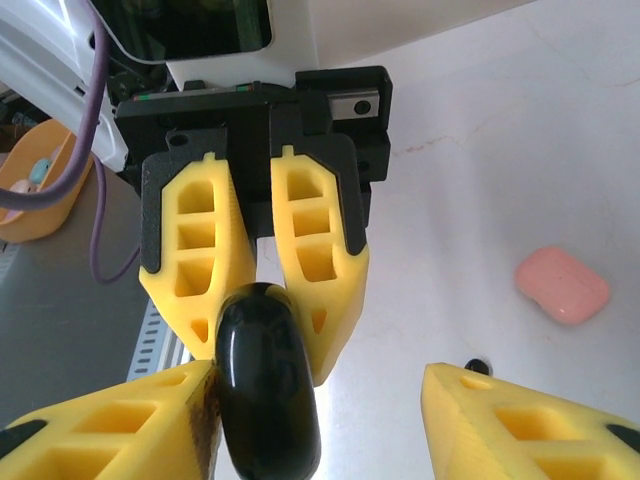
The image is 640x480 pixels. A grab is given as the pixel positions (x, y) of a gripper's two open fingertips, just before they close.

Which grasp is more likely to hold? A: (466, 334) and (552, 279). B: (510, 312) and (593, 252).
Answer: B

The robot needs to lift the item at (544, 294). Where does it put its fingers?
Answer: [[525, 315], [591, 261]]

